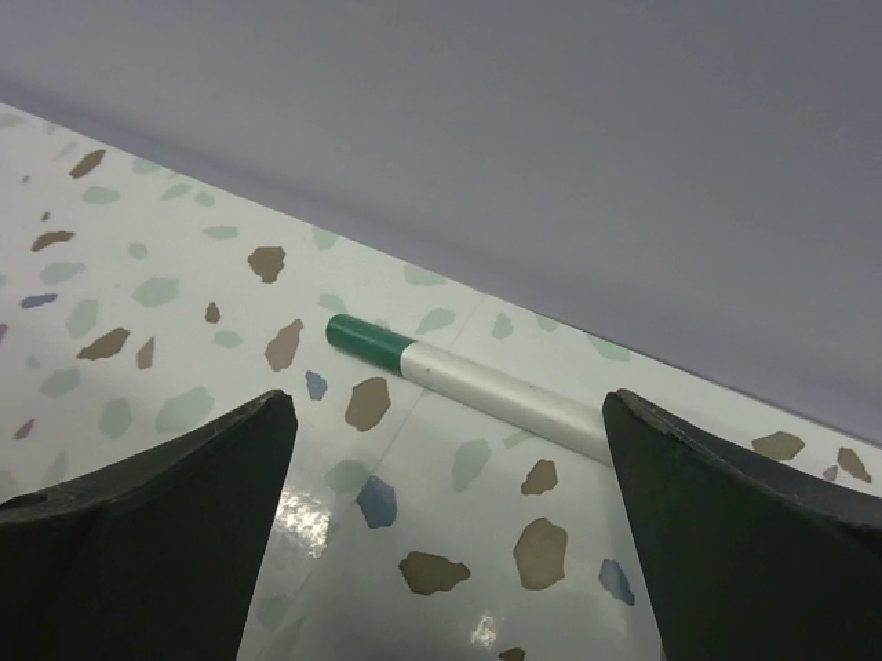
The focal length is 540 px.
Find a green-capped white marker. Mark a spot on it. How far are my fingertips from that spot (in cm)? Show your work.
Where the fingertips would meet: at (446, 404), depth ≈ 14.9 cm
Green-capped white marker: at (506, 398), depth ≈ 17.0 cm
Forward = object depth - fingertip depth = 17.0 - 14.9 = 2.1 cm
Right of the fingertips ≈ 1.8 cm
Down from the fingertips ≈ 0.1 cm
Total distance = √(forward² + right² + down²) = √(2.1² + 1.8² + 0.1²) = 2.8 cm
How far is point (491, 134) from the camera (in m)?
0.15
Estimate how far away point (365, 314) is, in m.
0.20
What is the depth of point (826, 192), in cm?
11.4
